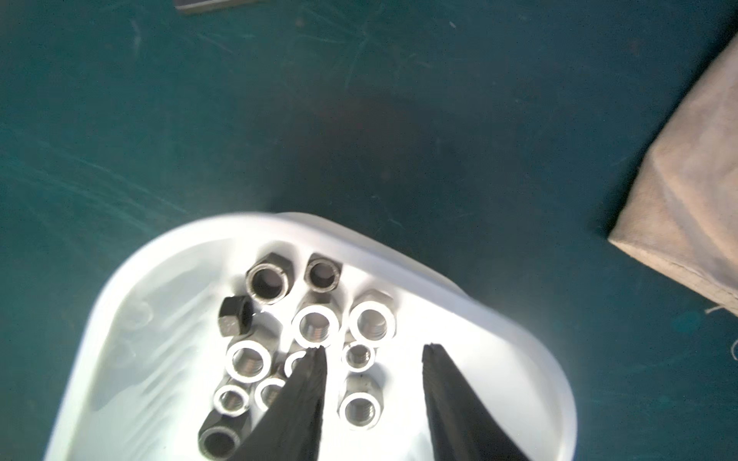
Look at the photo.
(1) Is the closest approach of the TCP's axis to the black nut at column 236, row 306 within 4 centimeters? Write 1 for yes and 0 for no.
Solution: 0
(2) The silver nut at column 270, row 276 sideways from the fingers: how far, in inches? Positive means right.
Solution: -2.2
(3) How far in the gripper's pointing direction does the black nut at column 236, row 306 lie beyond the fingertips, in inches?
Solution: 1.4
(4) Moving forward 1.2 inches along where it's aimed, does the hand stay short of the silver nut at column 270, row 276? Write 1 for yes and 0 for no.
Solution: 1
